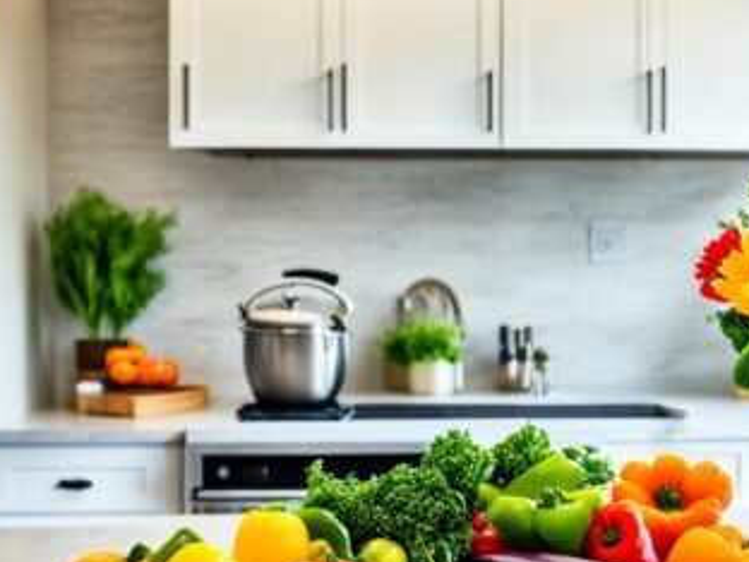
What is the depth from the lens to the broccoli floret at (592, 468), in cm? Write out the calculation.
Edges: (562, 449), (614, 478)
True size across the line of sight ≈ 7.1 cm
Size in the image = √((614 − 562)² + (478 − 449)²) = 60 px
Focal length ≈ 1480 px
Distance from the camera = focal length × true size / size in the image = 1480 × 7.1 / 60 = 175.1 cm
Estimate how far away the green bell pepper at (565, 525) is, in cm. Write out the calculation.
Edges: (535, 507), (601, 506)
True size across the line of sight ≈ 6.9 cm
Size in the image = √((601 − 535)² + (507 − 506)²) = 66 px
Distance from the camera = focal length × true size / size in the image = 1480 × 6.9 / 66 = 154.7 cm
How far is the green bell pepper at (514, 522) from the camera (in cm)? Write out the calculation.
Edges: (511, 495), (511, 547)
True size across the line of sight ≈ 5.5 cm
Size in the image = 547 − 495 = 52 px
Distance from the camera = focal length × true size / size in the image = 1480 × 5.5 / 52 = 156.5 cm
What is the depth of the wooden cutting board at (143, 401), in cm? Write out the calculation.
Edges: (76, 406), (210, 397)
True size across the line of sight ≈ 35.6 cm
Size in the image = √((210 − 76)² + (406 − 397)²) = 134 px
Distance from the camera = focal length × true size / size in the image = 1480 × 35.6 / 134 = 393.2 cm
